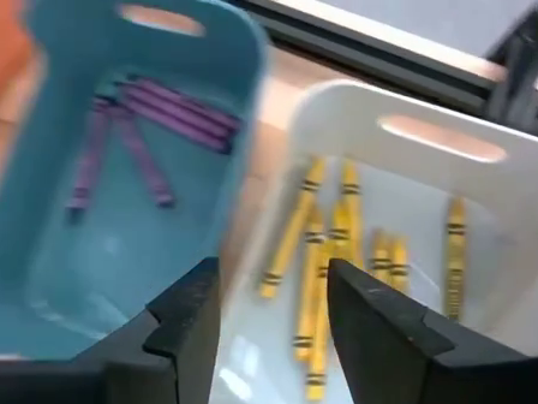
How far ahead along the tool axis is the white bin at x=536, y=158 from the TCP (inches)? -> Approximately 2.7 in
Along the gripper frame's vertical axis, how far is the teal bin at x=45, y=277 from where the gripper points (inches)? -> Down by 2.9 in
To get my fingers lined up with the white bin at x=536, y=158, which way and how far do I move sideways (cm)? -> Right by 11.6 cm
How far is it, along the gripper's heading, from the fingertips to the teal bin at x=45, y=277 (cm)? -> Approximately 13.1 cm
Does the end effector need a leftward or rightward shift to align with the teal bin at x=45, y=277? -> Left
